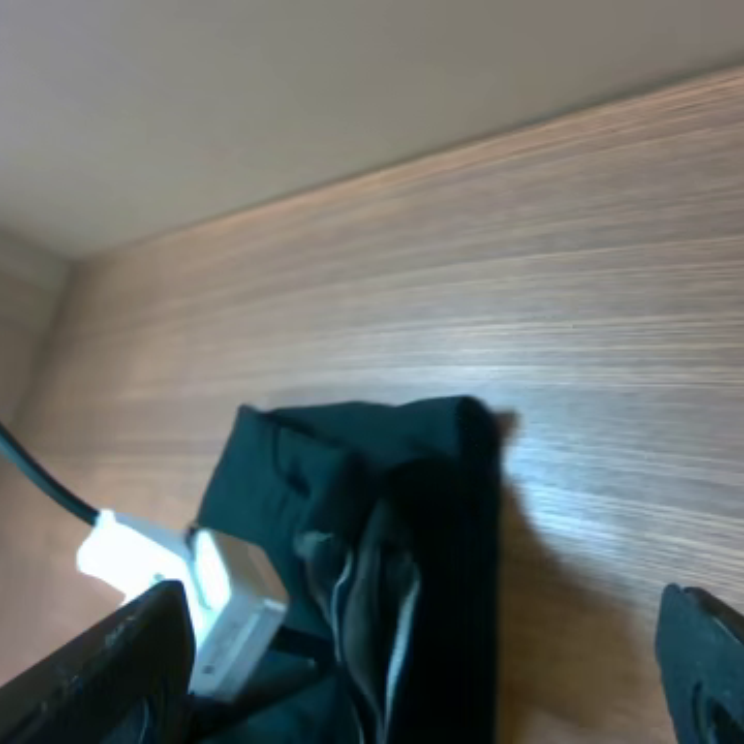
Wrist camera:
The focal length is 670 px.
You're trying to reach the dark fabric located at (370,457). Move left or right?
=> Left
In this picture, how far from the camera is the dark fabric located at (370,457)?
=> About 0.390 m
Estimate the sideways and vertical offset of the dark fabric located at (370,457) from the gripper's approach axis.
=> Left 0.042 m and down 0.138 m
